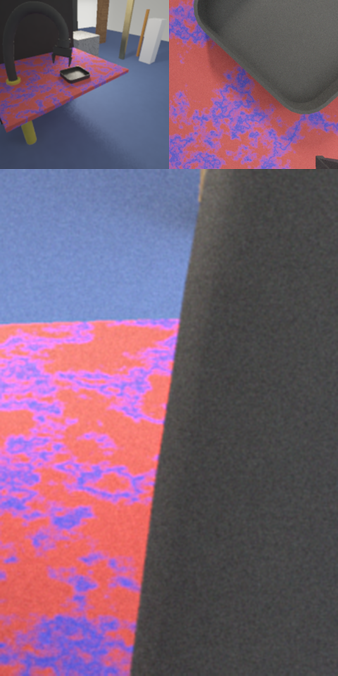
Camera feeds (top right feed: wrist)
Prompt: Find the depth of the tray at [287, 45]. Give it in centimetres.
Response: Roughly 24.2 centimetres.

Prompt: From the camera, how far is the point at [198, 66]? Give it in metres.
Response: Roughly 0.257 metres.

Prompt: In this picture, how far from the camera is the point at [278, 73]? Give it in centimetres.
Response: Roughly 25.0 centimetres.

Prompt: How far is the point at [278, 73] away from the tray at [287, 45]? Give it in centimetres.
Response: Roughly 3.3 centimetres.

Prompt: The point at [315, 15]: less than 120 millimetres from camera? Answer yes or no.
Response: No.

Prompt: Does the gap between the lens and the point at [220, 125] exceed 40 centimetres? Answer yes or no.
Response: No.

